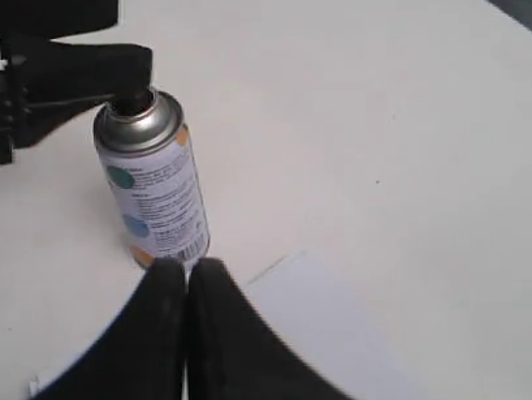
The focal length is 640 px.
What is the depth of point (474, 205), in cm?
46.5
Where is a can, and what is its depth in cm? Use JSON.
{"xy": [142, 133], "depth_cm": 36.4}
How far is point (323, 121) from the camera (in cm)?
54.5
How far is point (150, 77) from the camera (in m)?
0.35
